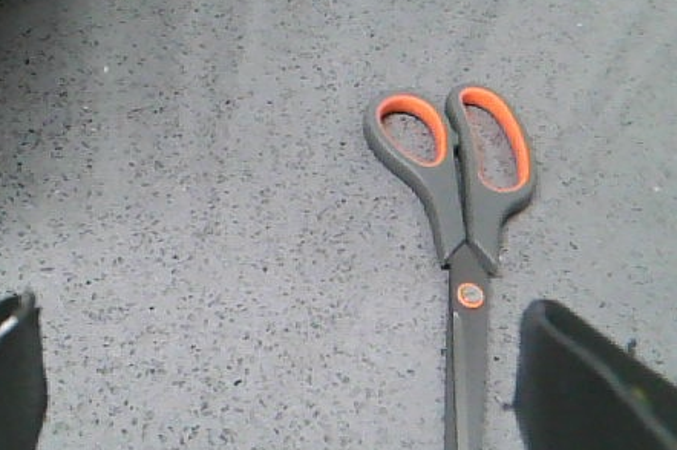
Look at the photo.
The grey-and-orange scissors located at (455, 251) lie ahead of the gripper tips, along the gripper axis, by 17.2 centimeters.
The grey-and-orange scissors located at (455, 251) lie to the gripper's right.
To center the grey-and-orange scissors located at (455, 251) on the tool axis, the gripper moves 6.8 centimeters right and 7.8 centimeters down.
